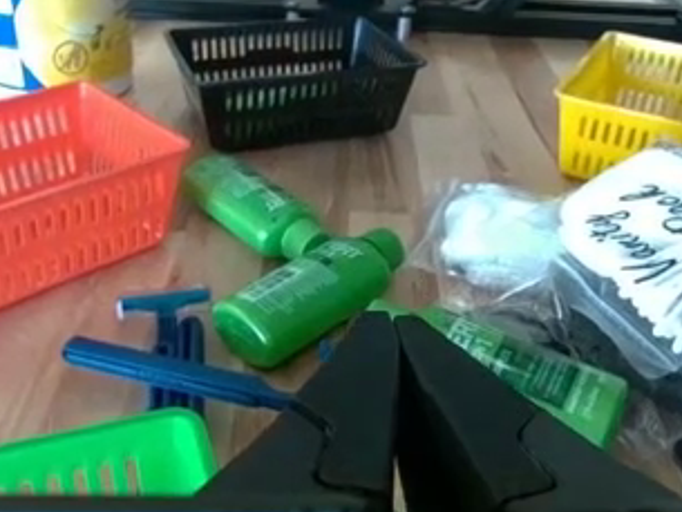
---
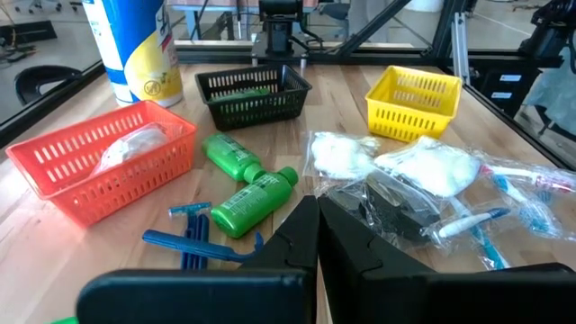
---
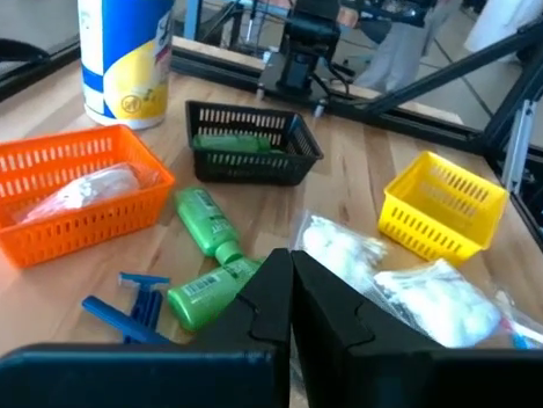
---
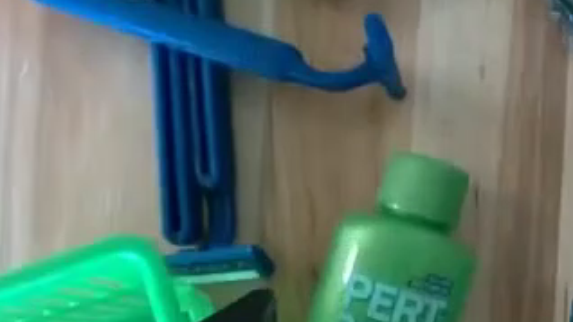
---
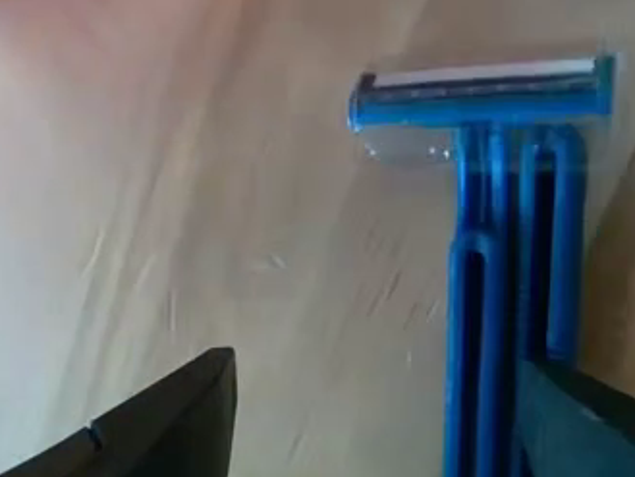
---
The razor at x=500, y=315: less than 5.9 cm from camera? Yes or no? No.
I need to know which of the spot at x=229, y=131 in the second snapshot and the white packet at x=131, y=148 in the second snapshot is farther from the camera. Farther: the spot at x=229, y=131 in the second snapshot
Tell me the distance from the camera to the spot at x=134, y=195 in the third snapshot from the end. About 31.9 cm from the camera.
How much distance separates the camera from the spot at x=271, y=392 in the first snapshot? Its depth is about 27.1 cm.
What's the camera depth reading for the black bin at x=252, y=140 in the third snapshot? The camera is 49.5 cm from the black bin at x=252, y=140 in the third snapshot.
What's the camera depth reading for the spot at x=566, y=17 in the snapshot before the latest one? Maybe 15.9 cm.
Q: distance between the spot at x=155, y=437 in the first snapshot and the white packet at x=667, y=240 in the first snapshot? Around 22.3 cm, point to point.
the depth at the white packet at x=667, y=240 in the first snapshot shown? Roughly 30.7 cm.
